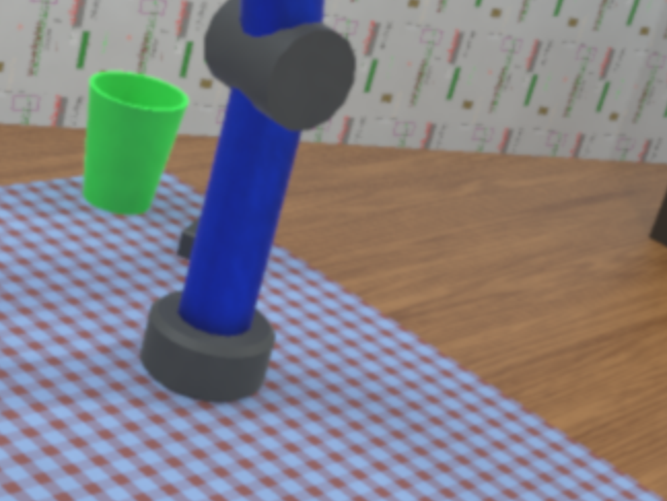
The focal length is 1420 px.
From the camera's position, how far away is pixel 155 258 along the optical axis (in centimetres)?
90.6

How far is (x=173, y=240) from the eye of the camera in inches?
36.91

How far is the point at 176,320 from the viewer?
76.4 centimetres

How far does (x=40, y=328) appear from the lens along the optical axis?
2.590 ft

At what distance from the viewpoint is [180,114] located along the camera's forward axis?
0.933m

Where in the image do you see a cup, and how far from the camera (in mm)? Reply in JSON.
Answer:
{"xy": [128, 139], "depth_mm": 922}

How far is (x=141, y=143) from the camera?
925 mm

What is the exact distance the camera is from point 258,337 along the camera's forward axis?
77.1cm

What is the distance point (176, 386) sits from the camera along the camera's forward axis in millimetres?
758

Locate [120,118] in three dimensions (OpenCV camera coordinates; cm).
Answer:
(-13.7, -8.5, 91.5)
